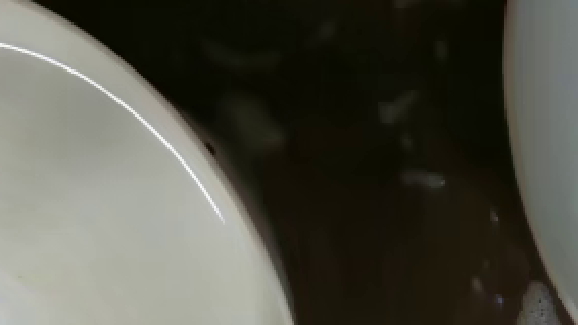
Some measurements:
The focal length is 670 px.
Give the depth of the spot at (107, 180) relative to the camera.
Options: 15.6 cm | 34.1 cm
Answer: 15.6 cm
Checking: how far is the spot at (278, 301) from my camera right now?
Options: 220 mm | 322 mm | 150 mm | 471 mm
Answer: 150 mm
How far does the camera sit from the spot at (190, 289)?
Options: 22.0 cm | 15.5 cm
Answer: 15.5 cm
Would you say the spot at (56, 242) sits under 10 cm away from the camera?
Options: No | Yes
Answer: No
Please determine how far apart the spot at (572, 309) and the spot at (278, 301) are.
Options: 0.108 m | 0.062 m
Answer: 0.062 m
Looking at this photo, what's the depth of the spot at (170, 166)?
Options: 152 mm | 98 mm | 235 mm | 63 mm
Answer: 152 mm
